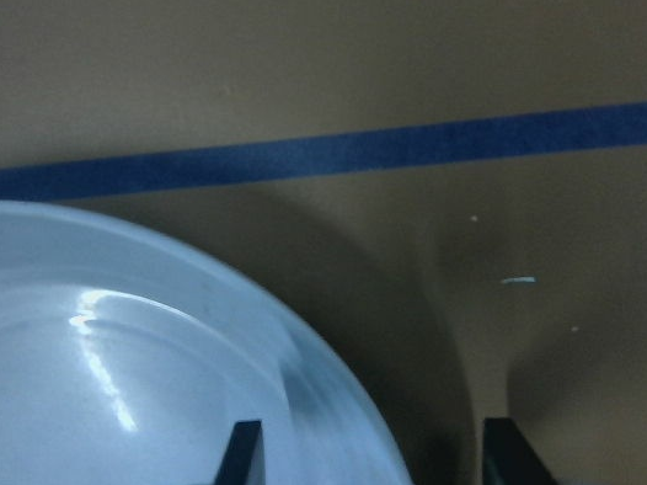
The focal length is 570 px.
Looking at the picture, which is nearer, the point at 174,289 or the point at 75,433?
the point at 174,289

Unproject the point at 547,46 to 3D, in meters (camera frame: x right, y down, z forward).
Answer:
(0.053, -0.046, 0.133)

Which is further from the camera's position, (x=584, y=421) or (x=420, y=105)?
(x=584, y=421)

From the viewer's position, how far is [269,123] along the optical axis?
14.5 centimetres

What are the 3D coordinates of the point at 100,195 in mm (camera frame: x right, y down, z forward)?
(-60, -13, 155)

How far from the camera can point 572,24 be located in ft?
0.430

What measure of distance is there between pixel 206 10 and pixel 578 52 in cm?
8.9

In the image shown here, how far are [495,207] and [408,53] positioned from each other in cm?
4.4

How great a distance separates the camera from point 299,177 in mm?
148

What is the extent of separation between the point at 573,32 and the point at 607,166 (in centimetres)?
3.3

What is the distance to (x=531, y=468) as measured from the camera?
4.91 inches

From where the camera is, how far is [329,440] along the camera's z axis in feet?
0.521

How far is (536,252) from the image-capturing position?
0.484ft

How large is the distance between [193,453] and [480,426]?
0.276 feet

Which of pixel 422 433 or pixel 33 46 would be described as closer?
pixel 33 46

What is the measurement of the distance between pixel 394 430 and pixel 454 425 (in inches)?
0.68

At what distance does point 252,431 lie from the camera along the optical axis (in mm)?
145

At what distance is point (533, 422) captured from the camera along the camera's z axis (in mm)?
162

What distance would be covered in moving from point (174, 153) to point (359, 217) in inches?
2.02

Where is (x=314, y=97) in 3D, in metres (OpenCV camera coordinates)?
(-0.002, -0.036, 0.142)

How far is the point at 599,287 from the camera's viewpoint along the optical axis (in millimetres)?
149
